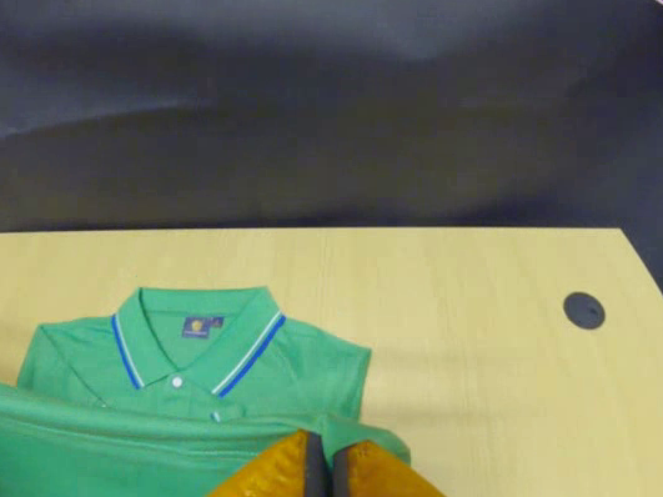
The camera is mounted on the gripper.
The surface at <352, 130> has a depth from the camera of 386mm.
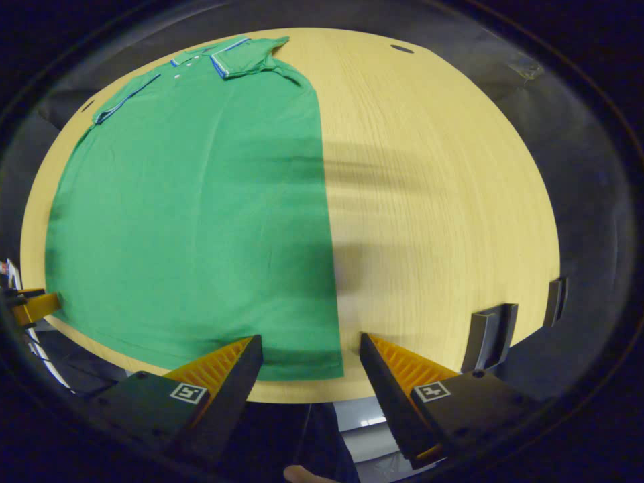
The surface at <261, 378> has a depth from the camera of 126mm.
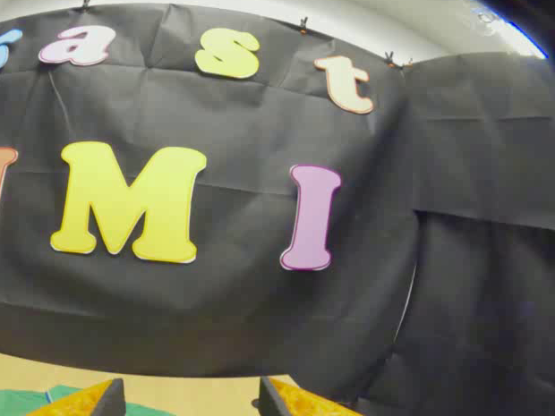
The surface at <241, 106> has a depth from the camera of 782mm.
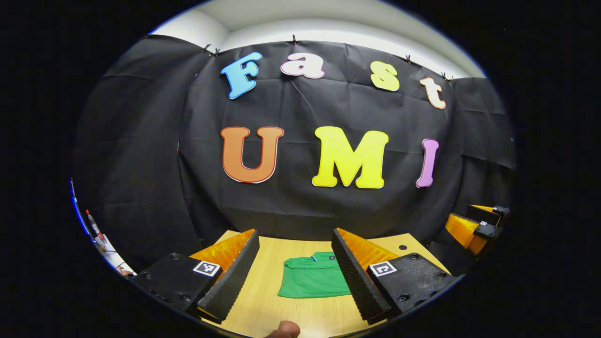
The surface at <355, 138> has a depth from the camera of 608mm.
